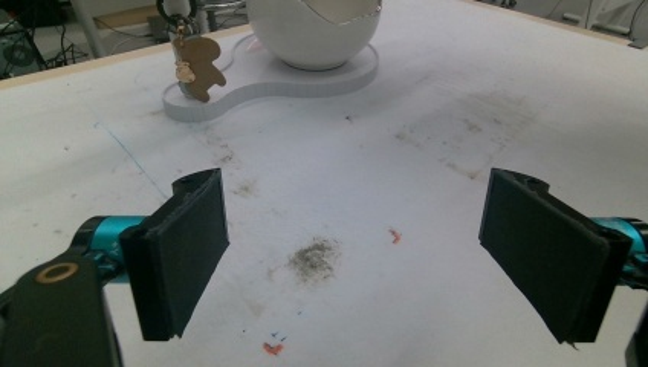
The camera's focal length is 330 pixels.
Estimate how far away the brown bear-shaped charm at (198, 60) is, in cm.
27.4
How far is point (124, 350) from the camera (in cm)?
15.3
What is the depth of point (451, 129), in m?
0.307
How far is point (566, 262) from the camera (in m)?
0.071
